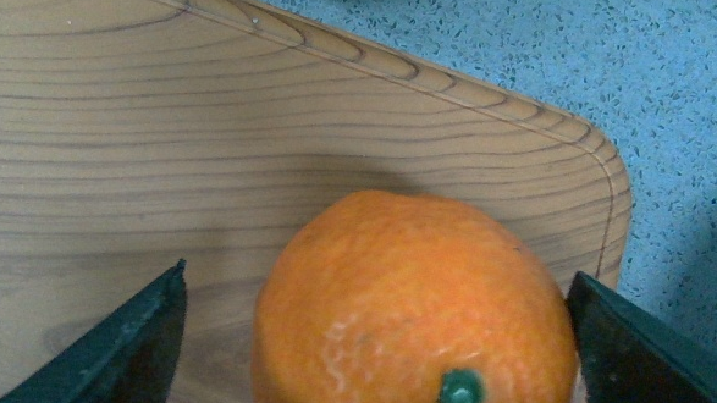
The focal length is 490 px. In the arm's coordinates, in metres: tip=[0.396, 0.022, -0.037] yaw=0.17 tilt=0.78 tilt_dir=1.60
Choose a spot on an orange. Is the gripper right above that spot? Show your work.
Orange: pixel (412, 338)
Going straight down, the gripper lands at: (375, 287)
Gap right in the picture: about 0.001 m
Gap up in the picture: about -0.009 m
Picture right, in the arm's axes = (cos(yaw), sin(yaw)) = (cos(0.17), sin(0.17)) = (0.986, 0.169)
Picture up, in the arm's axes = (-sin(yaw), cos(yaw)) = (-0.169, 0.986)
Move = gap right * picture right + gap up * picture up = 0.001 * (0.986, 0.169) + (-0.009) * (-0.169, 0.986) = (0.003, -0.009) m
Target = tip + move = (0.396, 0.022) + (0.003, -0.009) = (0.399, 0.013) m
Distance to move = sqrt(0.003^2 + (-0.009)^2) = 0.009 m
Lined up (within 0.02 m)? 0.009 < 0.02, so yes
